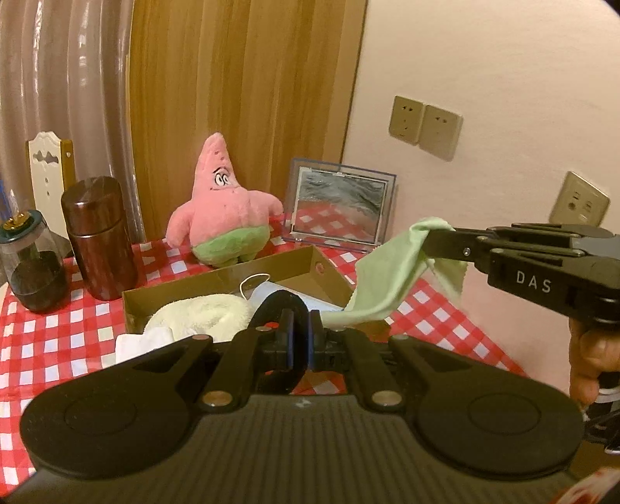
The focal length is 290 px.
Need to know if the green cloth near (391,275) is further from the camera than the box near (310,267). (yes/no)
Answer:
No
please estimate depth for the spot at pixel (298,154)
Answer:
About 663 millimetres
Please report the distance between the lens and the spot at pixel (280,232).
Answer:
About 650 millimetres
